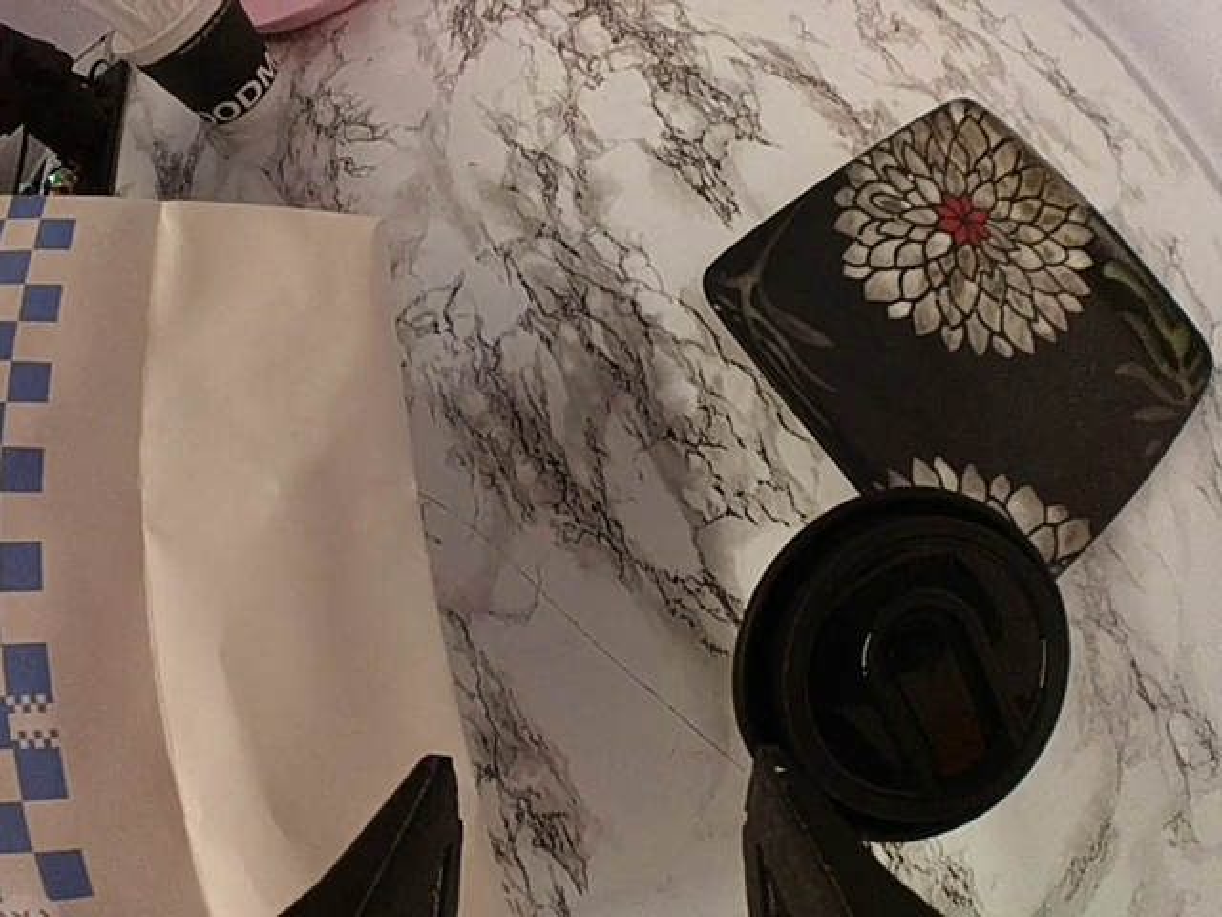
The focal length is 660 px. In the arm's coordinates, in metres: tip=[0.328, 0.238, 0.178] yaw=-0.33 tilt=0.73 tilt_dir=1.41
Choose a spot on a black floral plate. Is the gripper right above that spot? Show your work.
Black floral plate: pixel (969, 339)
Spot straight below the gripper: (663, 689)
Offset right in the picture: about 0.143 m
Offset up in the picture: about 0.140 m
Picture right, in the arm's axes = (cos(yaw), sin(yaw)) = (cos(-0.33), sin(-0.33)) = (0.946, -0.324)
Picture up, in the arm's axes = (-sin(yaw), cos(yaw)) = (0.324, 0.946)
Move = offset right * picture right + offset up * picture up = 0.143 * (0.946, -0.324) + 0.140 * (0.324, 0.946) = (0.181, 0.086) m
Goal = tip + move = (0.328, 0.238) + (0.181, 0.086) = (0.509, 0.324) m
Distance to move = sqrt(0.181^2 + 0.086^2) = 0.200 m
Lined up (within 0.02 m)? 0.200 >= 0.02, so no
